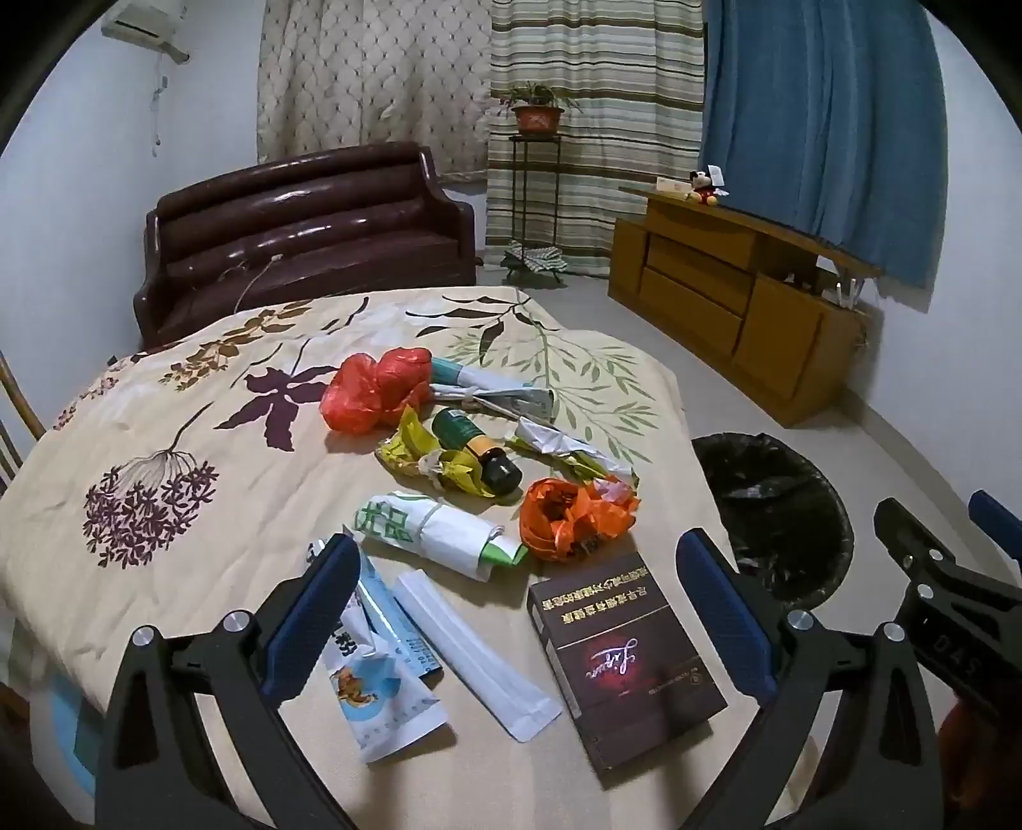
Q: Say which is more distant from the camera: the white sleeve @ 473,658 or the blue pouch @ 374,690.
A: The white sleeve.
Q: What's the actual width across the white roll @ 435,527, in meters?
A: 0.029 meters.
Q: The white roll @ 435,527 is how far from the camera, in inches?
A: 7.0 inches.
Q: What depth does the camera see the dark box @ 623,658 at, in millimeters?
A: 130 millimeters.
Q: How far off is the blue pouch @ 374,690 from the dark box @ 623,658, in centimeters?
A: 9.9 centimeters.
